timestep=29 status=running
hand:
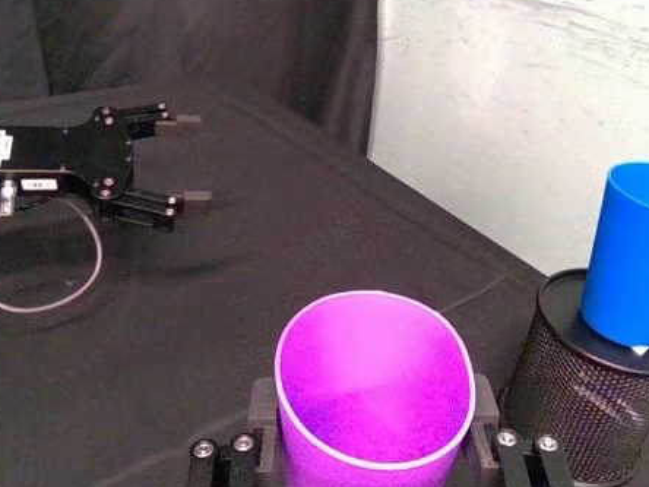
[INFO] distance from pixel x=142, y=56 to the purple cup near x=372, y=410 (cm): 77.1
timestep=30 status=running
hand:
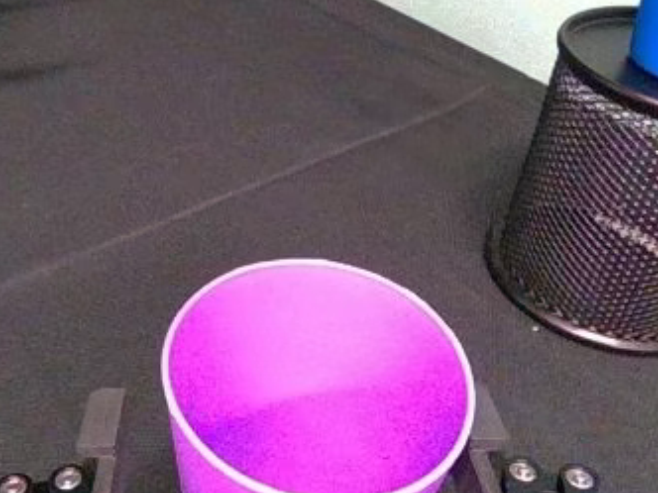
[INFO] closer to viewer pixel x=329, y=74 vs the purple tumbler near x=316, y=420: purple tumbler near x=316, y=420
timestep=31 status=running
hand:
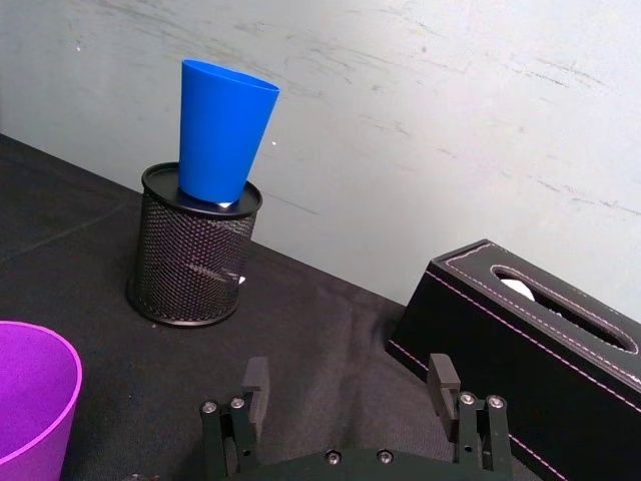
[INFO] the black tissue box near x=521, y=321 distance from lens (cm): 26.4
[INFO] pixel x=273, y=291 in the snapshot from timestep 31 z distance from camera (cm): 36.8
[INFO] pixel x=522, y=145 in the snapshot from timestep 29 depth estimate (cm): 81.1
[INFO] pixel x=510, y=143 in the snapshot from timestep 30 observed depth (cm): 40.6
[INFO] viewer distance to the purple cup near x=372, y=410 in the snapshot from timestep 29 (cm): 18.1
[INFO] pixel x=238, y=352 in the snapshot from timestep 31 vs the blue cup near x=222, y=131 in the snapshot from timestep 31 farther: pixel x=238, y=352 in the snapshot from timestep 31
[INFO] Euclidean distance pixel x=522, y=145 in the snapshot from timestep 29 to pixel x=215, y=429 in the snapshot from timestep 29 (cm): 62.7
